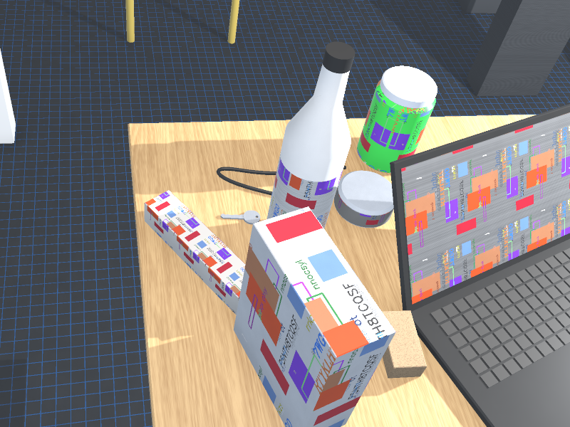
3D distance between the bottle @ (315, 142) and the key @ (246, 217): 21.4cm
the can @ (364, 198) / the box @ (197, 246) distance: 24.6cm
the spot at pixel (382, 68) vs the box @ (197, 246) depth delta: 176.5cm
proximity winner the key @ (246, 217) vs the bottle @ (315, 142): the bottle
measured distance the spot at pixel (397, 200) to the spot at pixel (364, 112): 165.2cm
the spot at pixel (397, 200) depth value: 75.4cm
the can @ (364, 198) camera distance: 89.2cm
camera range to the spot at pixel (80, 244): 178.5cm
